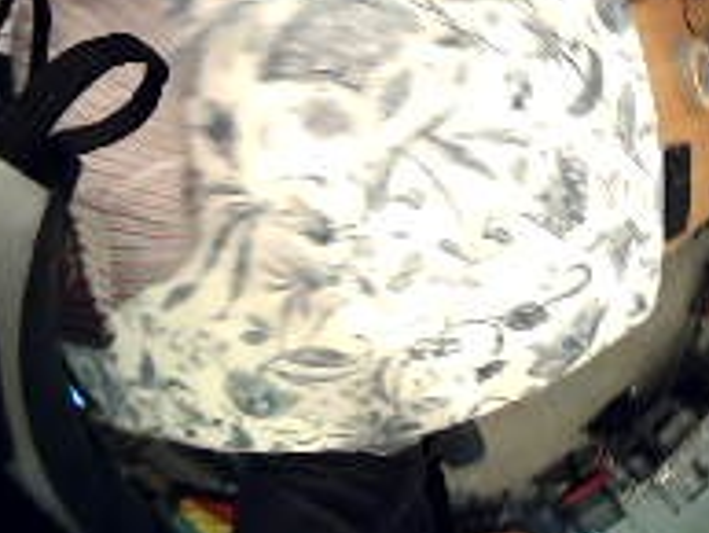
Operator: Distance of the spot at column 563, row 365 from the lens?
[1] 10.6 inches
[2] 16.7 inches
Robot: [1] 10.6 inches
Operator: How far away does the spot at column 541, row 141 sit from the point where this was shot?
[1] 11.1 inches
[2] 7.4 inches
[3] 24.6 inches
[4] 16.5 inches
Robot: [2] 7.4 inches
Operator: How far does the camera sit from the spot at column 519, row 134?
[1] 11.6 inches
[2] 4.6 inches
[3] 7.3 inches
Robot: [3] 7.3 inches
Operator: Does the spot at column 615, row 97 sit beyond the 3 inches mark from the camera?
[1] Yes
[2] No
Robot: [1] Yes
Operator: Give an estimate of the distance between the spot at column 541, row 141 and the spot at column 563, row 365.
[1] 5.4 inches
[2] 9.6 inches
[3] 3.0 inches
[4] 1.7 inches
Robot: [2] 9.6 inches
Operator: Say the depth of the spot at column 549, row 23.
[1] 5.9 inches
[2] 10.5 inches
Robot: [1] 5.9 inches
